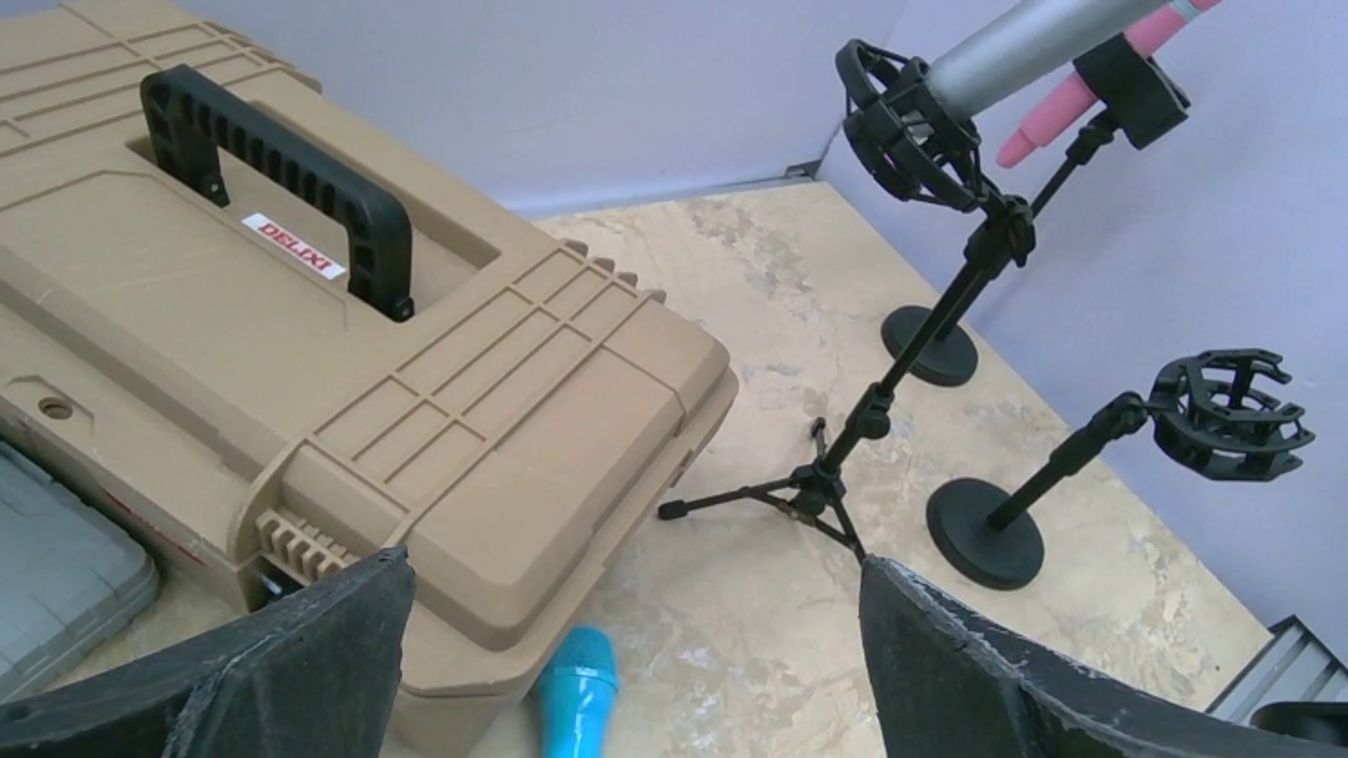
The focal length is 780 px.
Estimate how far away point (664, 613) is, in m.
0.549
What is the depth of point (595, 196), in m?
0.831
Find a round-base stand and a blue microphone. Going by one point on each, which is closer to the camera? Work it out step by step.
Round-base stand: pixel (1001, 557), depth ≈ 66.1 cm
Blue microphone: pixel (578, 679), depth ≈ 45.6 cm
Comparison: 45.6 < 66.1
Closer to the camera: blue microphone
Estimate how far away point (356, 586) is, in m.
0.119
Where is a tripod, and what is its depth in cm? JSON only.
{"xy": [1004, 234], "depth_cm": 41.5}
